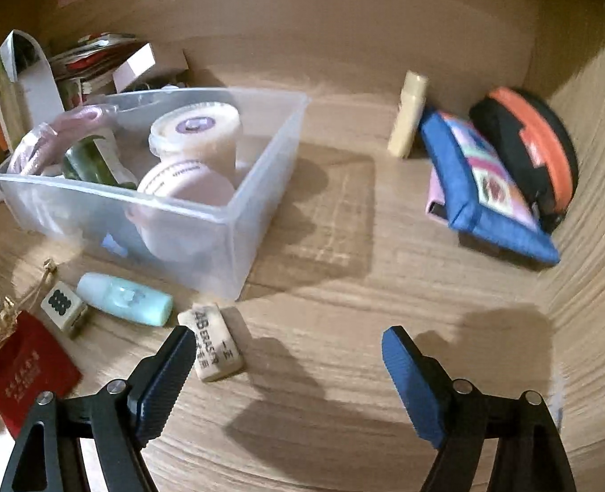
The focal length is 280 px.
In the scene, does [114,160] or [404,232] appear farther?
[404,232]

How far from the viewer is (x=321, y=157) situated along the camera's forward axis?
0.908ft

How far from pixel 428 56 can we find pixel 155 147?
0.30m

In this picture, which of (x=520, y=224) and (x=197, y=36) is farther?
(x=197, y=36)

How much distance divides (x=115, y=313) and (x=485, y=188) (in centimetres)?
25.9

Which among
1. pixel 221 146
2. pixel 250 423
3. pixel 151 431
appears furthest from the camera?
pixel 221 146

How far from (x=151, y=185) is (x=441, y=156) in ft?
0.72

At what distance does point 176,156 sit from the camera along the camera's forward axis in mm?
155

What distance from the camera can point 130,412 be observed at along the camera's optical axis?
0.06 m

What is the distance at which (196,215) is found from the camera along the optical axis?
10.0 cm

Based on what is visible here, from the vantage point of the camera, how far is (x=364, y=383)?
13.0 cm

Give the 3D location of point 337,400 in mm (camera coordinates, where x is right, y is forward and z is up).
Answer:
(19, 123, -78)

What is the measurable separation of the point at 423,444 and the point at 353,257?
128mm

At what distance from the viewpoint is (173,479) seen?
0.08m

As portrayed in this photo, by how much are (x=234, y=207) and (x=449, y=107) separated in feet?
1.03

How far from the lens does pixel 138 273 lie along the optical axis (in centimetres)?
16.0

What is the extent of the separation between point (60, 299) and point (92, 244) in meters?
0.05

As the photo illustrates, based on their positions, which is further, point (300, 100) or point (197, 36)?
point (197, 36)

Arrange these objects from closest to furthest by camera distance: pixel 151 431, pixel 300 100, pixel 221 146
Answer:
pixel 151 431 → pixel 221 146 → pixel 300 100

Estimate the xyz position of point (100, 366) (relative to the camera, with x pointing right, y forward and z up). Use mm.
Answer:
(-115, 115, -68)

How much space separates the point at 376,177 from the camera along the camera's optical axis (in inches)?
10.32

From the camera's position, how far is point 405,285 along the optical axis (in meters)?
0.18

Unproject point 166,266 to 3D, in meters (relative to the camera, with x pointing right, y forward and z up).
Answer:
(-0.078, 0.145, -0.011)
